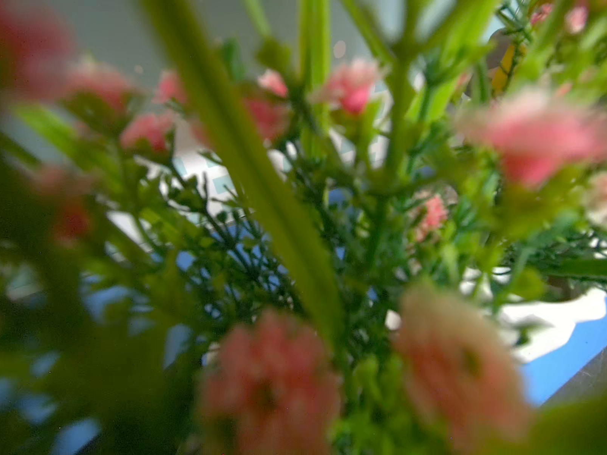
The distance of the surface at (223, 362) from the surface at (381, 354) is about 4.3cm.
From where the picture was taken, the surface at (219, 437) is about 5.8cm away.
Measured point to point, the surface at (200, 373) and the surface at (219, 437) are 1.7cm apart.
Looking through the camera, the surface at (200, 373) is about 7.0cm away.
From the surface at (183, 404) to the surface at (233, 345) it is 1.8cm.
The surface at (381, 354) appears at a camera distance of 7.2cm.
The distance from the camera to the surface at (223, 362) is 6.5cm.
